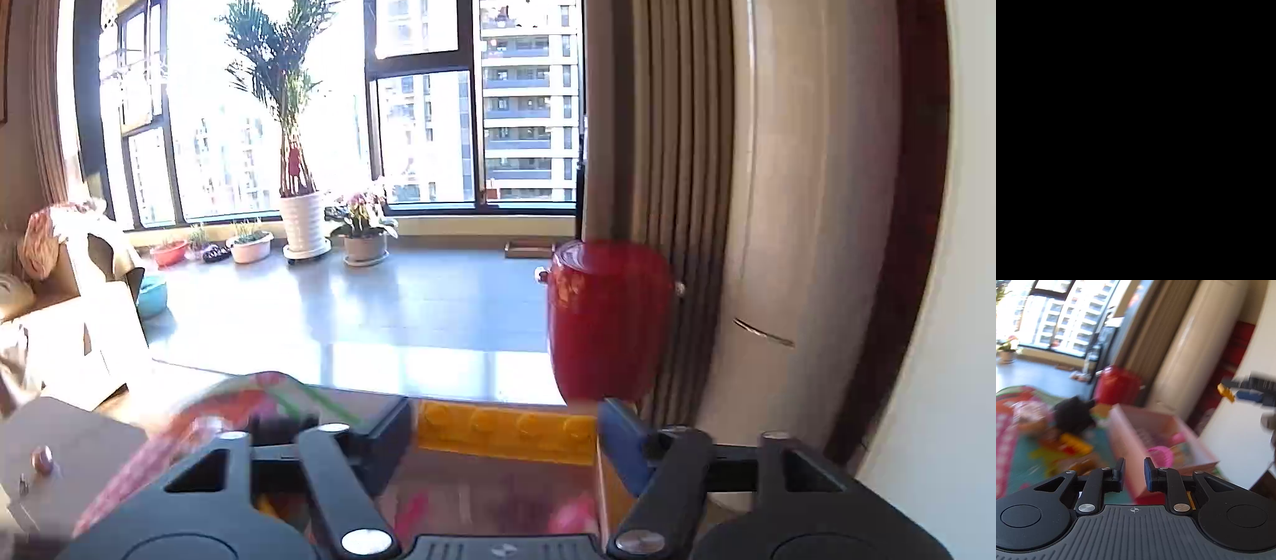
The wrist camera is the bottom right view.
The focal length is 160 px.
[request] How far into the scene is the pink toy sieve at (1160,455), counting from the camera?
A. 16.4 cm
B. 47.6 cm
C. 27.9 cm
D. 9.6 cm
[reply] C.
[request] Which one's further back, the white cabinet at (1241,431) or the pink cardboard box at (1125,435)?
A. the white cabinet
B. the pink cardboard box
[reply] A.
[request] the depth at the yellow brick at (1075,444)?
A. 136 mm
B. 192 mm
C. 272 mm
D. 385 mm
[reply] C.
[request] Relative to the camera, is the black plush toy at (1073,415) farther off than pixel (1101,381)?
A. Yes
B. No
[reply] B.
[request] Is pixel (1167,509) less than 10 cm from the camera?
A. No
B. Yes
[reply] B.
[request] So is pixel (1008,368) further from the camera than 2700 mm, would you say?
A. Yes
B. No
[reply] B.
